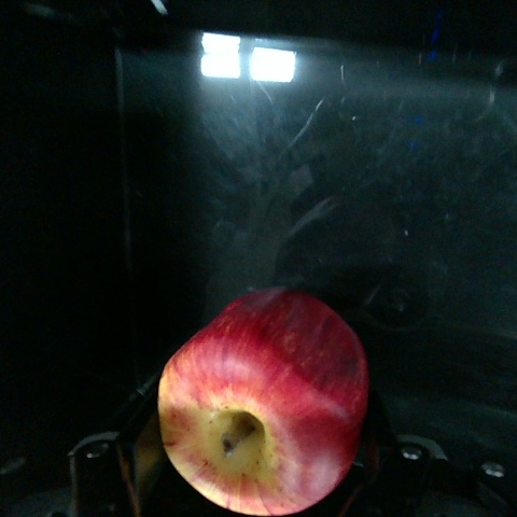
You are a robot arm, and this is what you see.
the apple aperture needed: 7.2 cm
